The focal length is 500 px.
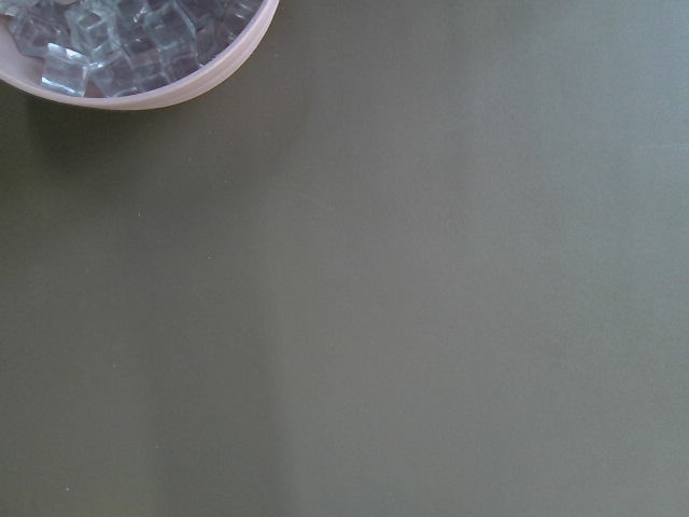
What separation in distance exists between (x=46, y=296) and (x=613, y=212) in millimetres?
405

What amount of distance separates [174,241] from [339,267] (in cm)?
11.8

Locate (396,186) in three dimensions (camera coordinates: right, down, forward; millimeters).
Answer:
(36, -49, 351)

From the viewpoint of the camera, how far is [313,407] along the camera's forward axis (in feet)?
1.162

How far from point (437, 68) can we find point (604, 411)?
271 millimetres

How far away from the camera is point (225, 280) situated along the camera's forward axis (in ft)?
1.155

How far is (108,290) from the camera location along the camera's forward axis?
352 mm

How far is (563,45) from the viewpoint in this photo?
0.350 meters

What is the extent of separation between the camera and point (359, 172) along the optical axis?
0.351m

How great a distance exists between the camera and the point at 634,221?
35.3cm

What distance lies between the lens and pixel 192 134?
35.0 centimetres

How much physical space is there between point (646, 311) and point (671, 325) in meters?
0.021

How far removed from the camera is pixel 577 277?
1.159 feet

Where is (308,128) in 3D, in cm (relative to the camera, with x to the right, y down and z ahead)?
(-2.6, -9.0, 35.0)

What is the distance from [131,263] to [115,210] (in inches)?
1.53

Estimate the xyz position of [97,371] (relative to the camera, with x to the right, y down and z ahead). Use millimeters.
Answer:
(-176, 81, 353)

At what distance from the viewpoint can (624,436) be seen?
356 millimetres

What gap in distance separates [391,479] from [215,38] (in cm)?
31.3
